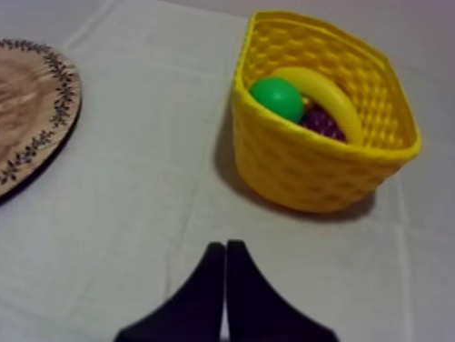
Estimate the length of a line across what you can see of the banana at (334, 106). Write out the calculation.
Physical span ≈ 10.8 cm
Endpoints: (291, 67), (362, 131)
Span in pixels = √((362 - 291)² + (131 - 67)²) = 96 px
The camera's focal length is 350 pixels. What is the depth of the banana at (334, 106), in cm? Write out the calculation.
Depth = focal length × physical span / span in pixels = 350 × 10.8 / 96 = 39.4 cm
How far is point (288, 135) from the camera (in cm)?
25.1
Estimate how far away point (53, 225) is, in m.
0.26
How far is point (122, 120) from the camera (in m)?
0.35
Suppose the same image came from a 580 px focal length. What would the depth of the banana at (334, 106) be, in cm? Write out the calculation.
Depth = focal length × physical span / span in pixels = 580 × 10.8 / 96 = 65.2 cm
